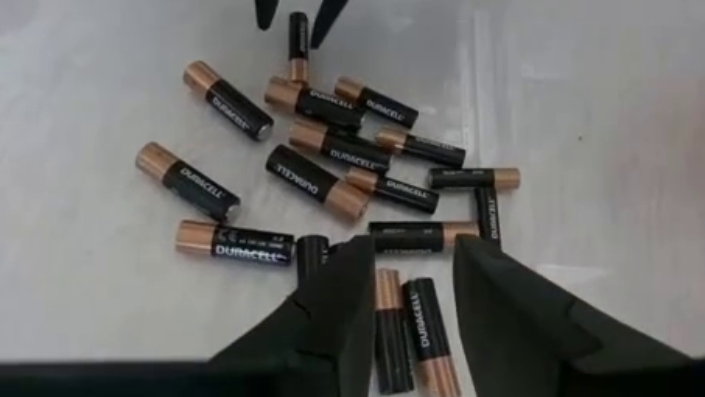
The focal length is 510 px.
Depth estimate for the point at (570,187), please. 24.6 cm
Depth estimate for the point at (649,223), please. 24.2 cm
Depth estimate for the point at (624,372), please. 5.0 cm
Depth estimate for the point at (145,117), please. 24.1 cm
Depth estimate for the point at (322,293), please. 7.8 cm
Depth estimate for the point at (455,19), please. 28.0 cm
